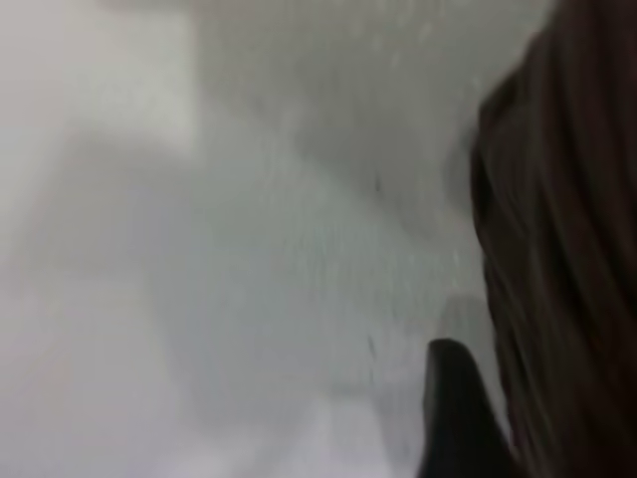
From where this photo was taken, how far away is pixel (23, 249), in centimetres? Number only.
14.5

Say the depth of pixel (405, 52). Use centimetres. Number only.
15.0

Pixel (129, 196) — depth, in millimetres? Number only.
147

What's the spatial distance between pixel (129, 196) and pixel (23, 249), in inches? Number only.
1.1

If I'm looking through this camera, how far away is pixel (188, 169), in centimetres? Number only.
14.8

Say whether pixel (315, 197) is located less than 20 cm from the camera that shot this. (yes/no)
Yes

